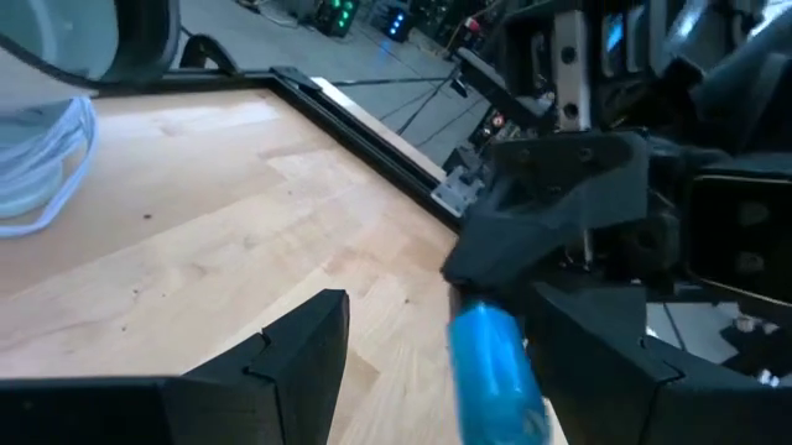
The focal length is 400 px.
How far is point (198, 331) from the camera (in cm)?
24.7
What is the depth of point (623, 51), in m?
0.14
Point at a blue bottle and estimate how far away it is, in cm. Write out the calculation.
Location: (496, 370)
Edge pixels: (454, 380), (532, 371)
Apparent size = √((532 − 454)² + (380 − 371)²) = 79 px
True size ≈ 1.6 cm
Distance = focal length × true size / apparent size = 400 × 1.6 / 79 = 8.1 cm
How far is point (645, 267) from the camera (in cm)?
15.4
